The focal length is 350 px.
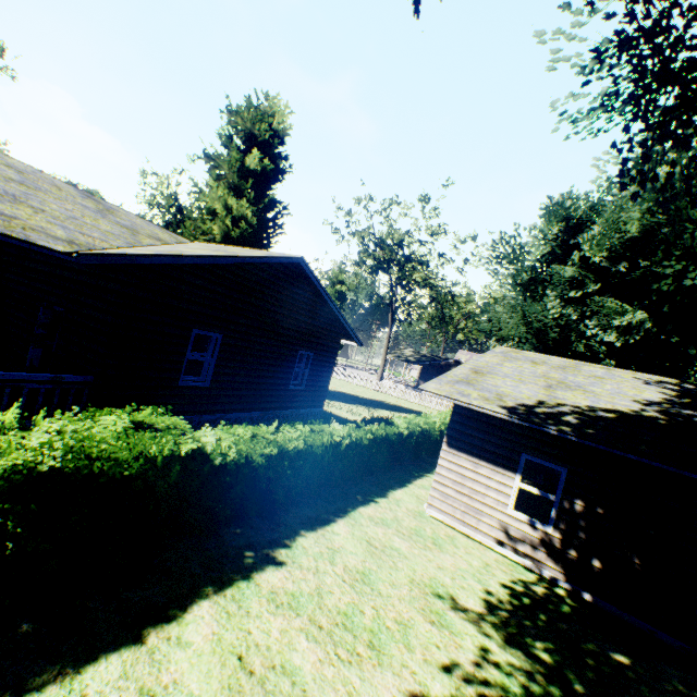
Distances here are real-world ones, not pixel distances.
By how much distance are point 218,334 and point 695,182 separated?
21062 millimetres

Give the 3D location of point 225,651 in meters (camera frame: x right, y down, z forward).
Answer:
(-1.56, 3.87, 4.44)

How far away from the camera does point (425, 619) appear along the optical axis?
5.96 m

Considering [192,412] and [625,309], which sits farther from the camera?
[625,309]

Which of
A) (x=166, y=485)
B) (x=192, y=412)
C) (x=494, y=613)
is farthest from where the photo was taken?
(x=192, y=412)

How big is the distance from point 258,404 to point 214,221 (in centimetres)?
1530

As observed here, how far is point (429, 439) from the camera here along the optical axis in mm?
17031

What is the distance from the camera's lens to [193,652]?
14.2 ft

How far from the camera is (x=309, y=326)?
1414 cm

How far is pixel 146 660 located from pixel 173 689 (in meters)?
0.51

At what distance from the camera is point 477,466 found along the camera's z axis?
968 centimetres

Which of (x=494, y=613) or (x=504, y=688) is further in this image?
(x=494, y=613)

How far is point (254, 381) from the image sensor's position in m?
12.0

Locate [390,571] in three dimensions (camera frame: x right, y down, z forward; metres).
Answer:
(0.85, 4.51, 7.05)

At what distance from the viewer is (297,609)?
5.44m

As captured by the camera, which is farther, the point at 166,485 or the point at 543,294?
the point at 543,294

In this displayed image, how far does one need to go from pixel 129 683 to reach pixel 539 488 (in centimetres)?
1715

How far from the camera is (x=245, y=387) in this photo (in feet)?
38.5

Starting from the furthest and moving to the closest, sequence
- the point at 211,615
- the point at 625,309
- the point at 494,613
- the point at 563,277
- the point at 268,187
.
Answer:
1. the point at 268,187
2. the point at 563,277
3. the point at 625,309
4. the point at 494,613
5. the point at 211,615

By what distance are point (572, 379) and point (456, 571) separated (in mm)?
6892

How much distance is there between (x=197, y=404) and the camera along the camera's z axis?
400 inches

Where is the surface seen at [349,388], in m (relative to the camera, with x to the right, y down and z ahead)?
(0.06, 4.36, 38.19)

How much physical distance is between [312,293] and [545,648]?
1173cm
